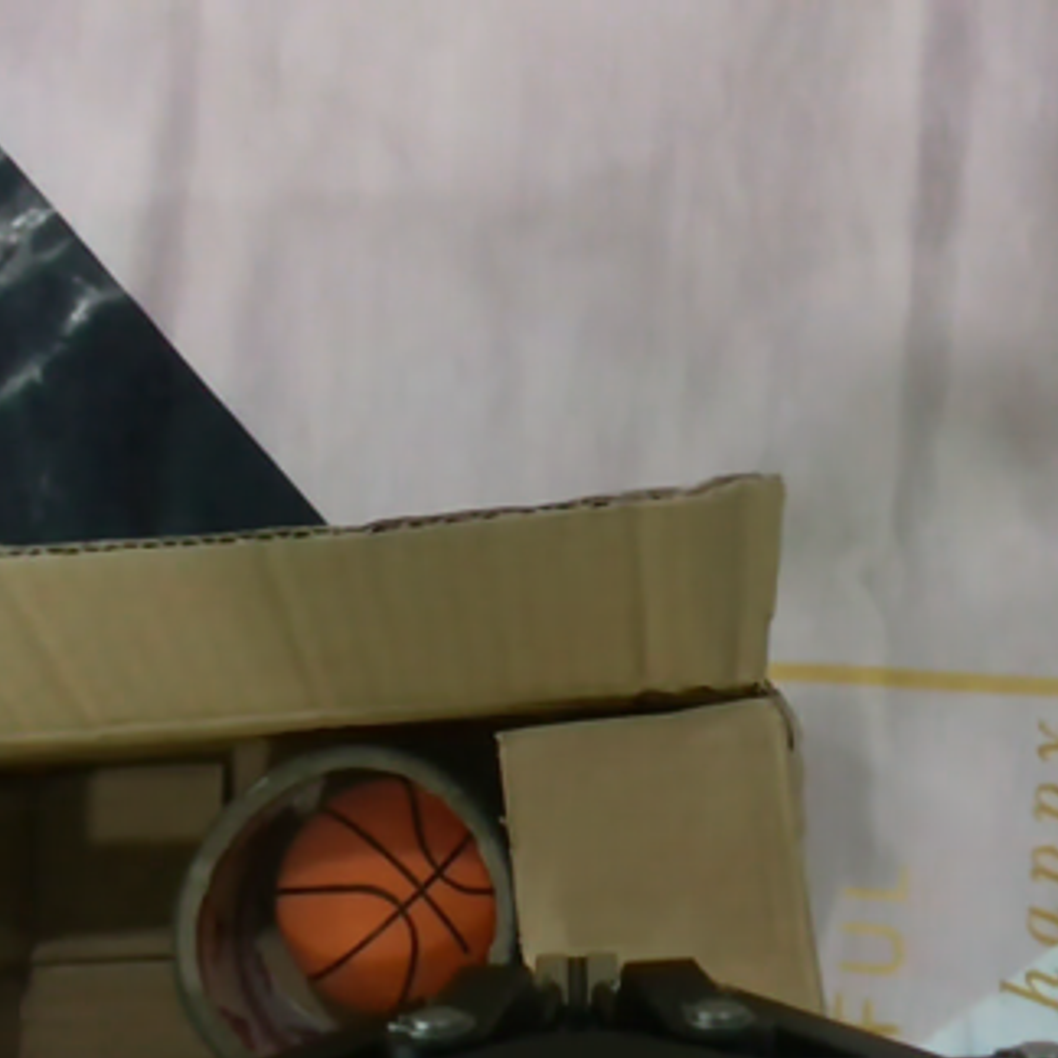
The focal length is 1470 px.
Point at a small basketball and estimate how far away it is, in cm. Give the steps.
Location: (386, 912)
Edges: (289, 942), (476, 849)
Size in pixels = √((476 - 289)² + (942 - 849)²) = 209 px
Real size ≈ 5.2 cm
Distance = focal length × real size / size in pixels = 1470 × 5.2 / 209 = 36.6 cm
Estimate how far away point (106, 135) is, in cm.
44.5
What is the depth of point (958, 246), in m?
0.43
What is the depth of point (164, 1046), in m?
0.40
